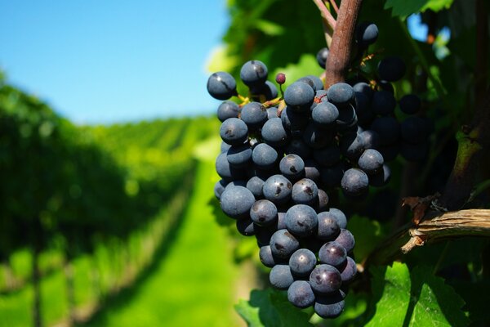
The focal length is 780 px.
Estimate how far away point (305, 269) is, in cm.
35.0
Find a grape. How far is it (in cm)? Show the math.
Location: (237, 202)
Edge pixels: (220, 203), (254, 201)
Size in pixels = sqrt((254 - 220)^2 + (203 - 201)^2) = 34 px
Actual size ≈ 1.6 cm
Distance from the camera = focal length * actual size / size in pixels = 780 * 1.6 / 34 = 36.7 cm
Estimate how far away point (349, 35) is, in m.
0.357
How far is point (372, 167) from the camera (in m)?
0.364
